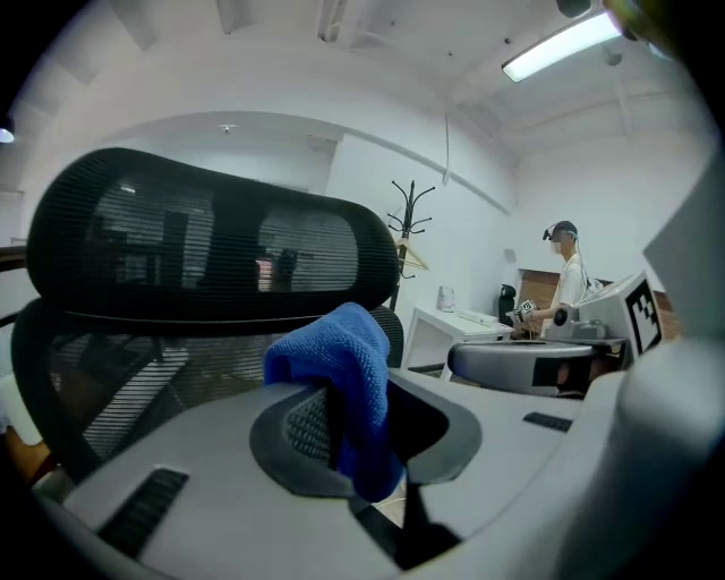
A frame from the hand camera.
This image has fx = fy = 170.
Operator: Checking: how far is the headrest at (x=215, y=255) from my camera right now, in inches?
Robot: 4.9 in from the camera.
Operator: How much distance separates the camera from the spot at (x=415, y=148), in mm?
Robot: I'd say 1244 mm.
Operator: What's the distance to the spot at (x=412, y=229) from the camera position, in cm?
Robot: Estimated at 141.8 cm.
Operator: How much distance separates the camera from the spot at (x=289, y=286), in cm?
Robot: About 16.8 cm from the camera.
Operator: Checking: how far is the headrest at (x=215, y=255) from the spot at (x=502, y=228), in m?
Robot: It comes to 2.656 m.
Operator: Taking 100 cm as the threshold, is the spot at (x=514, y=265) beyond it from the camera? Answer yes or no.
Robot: yes
